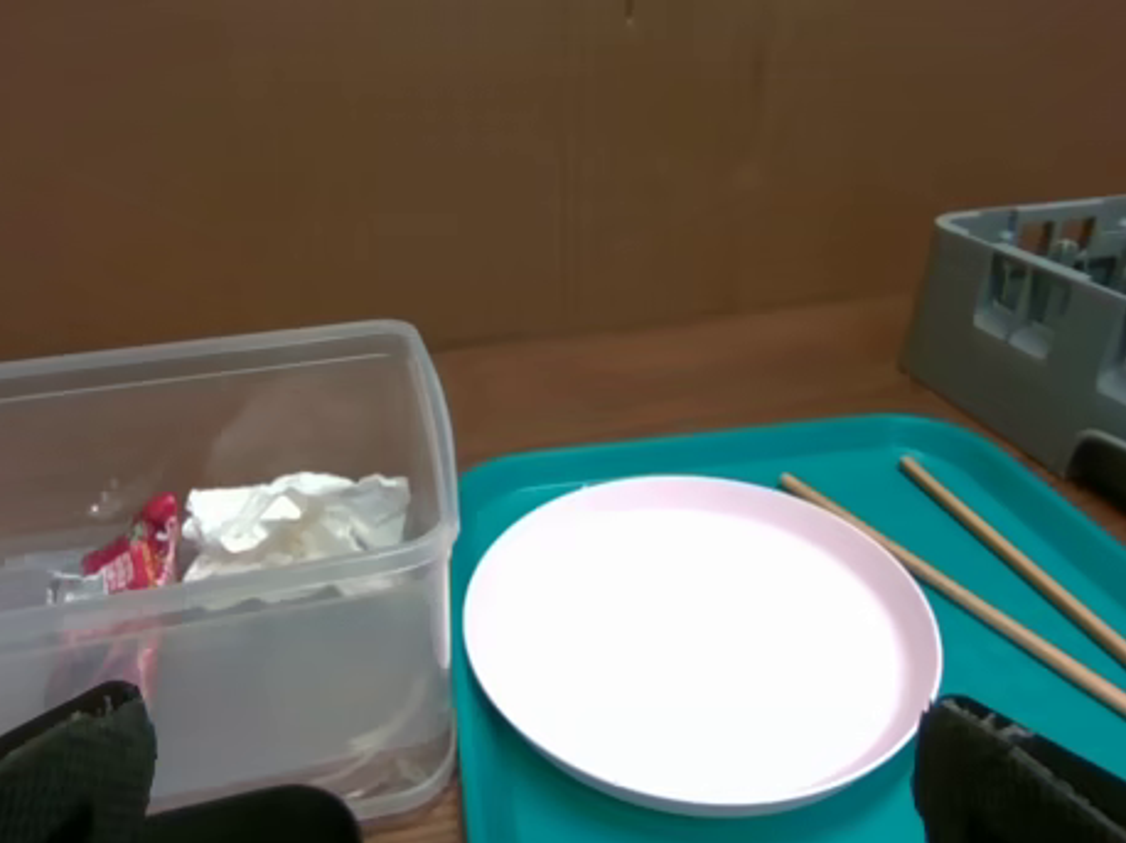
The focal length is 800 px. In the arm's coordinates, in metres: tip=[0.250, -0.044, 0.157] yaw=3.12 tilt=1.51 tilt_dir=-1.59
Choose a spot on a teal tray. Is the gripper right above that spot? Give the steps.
Teal tray: at (554, 834)
Spot straight below the gripper: below the image
Error right in the image ≈ 0.002 m
Error up in the image ≈ 0.101 m
Image right, in the arm's axes = (cos(yaw), sin(yaw)) = (cos(3.12), sin(3.12)) = (-1.000, 0.022)
Image up, in the arm's axes = (-sin(yaw), cos(yaw)) = (-0.022, -1.000)
Move = error right * image right + error up * image up = 0.002 * (-1.000, 0.022) + 0.101 * (-0.022, -1.000) = (-0.004, -0.101) m
New position = tip + move = (0.250, -0.044) + (-0.004, -0.101) = (0.246, -0.145) m
Length of the move = sqrt((-0.004)^2 + (-0.101)^2) = 0.101 m
Lined up (within 0.02 m)? 0.101 >= 0.02, so no
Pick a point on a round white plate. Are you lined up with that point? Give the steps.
Round white plate: at (701, 637)
Spot straight below the gripper: below the image
Error right in the image ≈ 0.064 m
Error up in the image ≈ 0.185 m
Image right, in the arm's axes = (cos(yaw), sin(yaw)) = (cos(3.12), sin(3.12)) = (-1.000, 0.022)
Image up, in the arm's axes = (-sin(yaw), cos(yaw)) = (-0.022, -1.000)
Move = error right * image right + error up * image up = 0.064 * (-1.000, 0.022) + 0.185 * (-0.022, -1.000) = (-0.068, -0.184) m
New position = tip + move = (0.250, -0.044) + (-0.068, -0.184) = (0.182, -0.228) m
Length of the move = sqrt((-0.068)^2 + (-0.184)^2) = 0.196 m
Lined up (within 0.02 m)? 0.196 >= 0.02, so no
